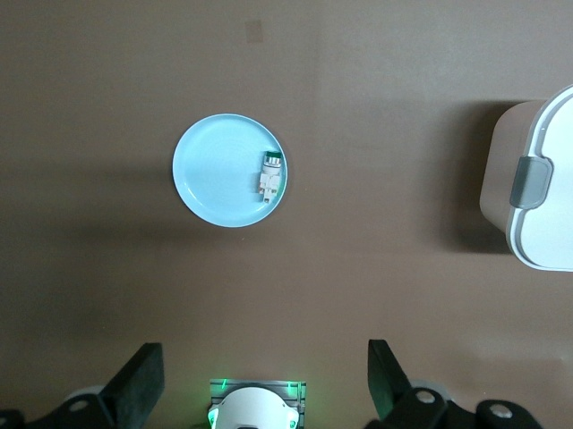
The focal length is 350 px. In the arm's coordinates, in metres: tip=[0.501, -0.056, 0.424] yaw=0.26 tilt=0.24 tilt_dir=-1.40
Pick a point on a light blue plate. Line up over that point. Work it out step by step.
Light blue plate: pixel (218, 158)
Spot straight below the gripper: (288, 174)
Offset right in the image ~ -0.113 m
Offset up in the image ~ 0.026 m
Image right, in the arm's axes = (cos(yaw), sin(yaw)) = (cos(0.26), sin(0.26)) = (0.966, 0.257)
Image up, in the arm's axes = (-sin(yaw), cos(yaw)) = (-0.257, 0.966)
Move = offset right * image right + offset up * image up = -0.113 * (0.966, 0.257) + 0.026 * (-0.257, 0.966) = (-0.116, -0.004) m
New position = tip + move = (0.501, -0.056) + (-0.116, -0.004) = (0.385, -0.060) m
Distance to move = sqrt((-0.116)**2 + (-0.004)**2) = 0.116 m
Lined up already (within 0.02 m)? 0.116 >= 0.02, so no
